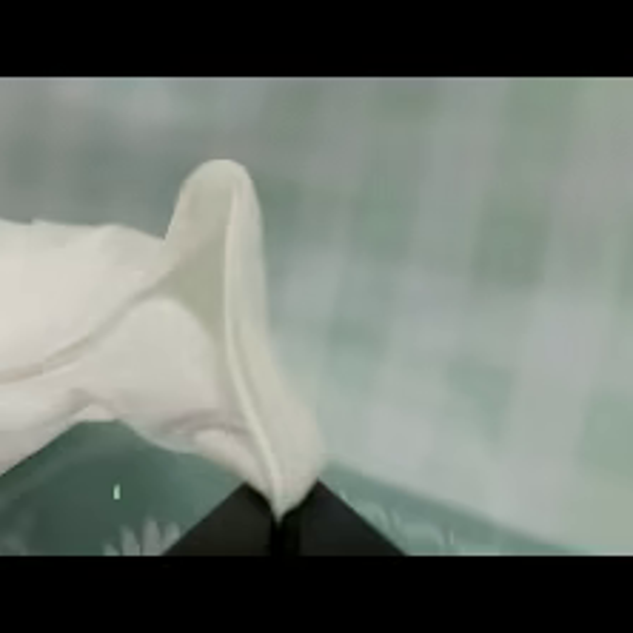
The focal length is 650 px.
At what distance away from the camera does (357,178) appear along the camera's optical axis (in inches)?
17.06

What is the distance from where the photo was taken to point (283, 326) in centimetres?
44.2

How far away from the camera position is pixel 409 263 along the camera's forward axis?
0.416 m

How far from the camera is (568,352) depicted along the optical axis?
379 millimetres

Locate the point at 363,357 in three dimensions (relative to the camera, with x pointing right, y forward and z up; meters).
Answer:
(0.030, 0.419, -0.027)

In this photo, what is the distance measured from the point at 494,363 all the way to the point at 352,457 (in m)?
0.105

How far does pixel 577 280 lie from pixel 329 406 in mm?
164

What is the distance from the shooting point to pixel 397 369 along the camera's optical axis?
0.411 meters

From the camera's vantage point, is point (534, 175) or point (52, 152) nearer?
point (534, 175)

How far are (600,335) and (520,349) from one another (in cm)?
4.2

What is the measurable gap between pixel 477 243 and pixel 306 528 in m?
0.289

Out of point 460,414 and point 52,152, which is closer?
point 460,414

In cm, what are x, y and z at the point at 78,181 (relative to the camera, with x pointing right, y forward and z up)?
(-19.1, 52.2, 10.9)

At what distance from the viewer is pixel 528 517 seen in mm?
373

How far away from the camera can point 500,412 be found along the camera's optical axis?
0.387 meters

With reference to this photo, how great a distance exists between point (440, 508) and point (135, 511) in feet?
0.685

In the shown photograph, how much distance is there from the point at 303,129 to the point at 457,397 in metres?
0.206

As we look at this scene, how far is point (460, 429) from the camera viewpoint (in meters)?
0.393

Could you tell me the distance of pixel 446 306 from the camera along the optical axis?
40.5cm

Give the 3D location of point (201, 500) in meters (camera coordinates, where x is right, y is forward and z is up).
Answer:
(-0.079, 0.438, -0.126)

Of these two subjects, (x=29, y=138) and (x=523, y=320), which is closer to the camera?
(x=523, y=320)
